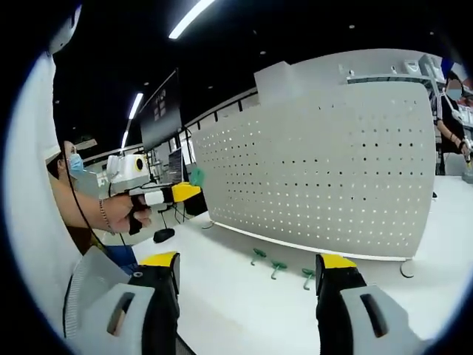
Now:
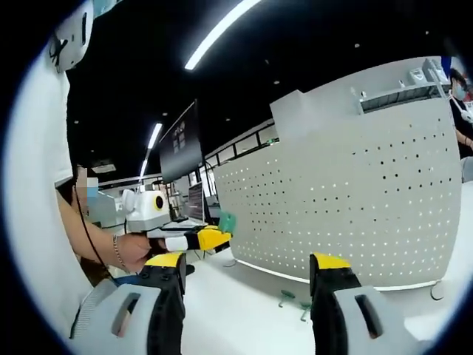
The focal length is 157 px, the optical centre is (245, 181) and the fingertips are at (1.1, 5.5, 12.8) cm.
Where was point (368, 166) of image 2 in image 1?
[348, 134]
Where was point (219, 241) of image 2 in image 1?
[190, 193]
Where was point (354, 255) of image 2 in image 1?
[323, 218]
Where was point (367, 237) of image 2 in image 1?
[341, 201]
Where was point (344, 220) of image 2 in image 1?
[318, 182]
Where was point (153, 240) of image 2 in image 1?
[134, 197]
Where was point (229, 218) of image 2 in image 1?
[199, 173]
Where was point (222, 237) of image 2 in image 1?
[193, 190]
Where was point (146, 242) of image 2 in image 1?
[129, 201]
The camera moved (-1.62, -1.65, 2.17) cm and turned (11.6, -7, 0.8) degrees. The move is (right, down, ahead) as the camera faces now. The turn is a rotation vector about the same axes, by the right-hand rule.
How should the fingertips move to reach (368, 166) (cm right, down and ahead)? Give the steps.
In image 1: (348, 134)
Lens distortion: too large to triangulate
Estimated depth ≈ 21.4 cm
Right of the camera ≈ 21.9 cm
Down from the camera ≈ -2.7 cm
From the fingertips = (right, down, depth) - fingertips = (21.9, -2.7, 21.4) - (1.1, 5.5, 12.8) = (20.8, -8.2, 8.6) cm
Is that point where the fingertips would close? no
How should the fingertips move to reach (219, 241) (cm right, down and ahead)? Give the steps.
In image 1: (190, 193)
Lens distortion: too large to triangulate
Estimated depth ≈ 21.1 cm
Right of the camera ≈ -3.7 cm
Down from the camera ≈ 8.5 cm
From the fingertips = (right, down, depth) - fingertips = (-3.7, 8.5, 21.1) - (1.1, 5.5, 12.8) = (-4.8, 3.0, 8.3) cm
Is that point where the fingertips would close? no
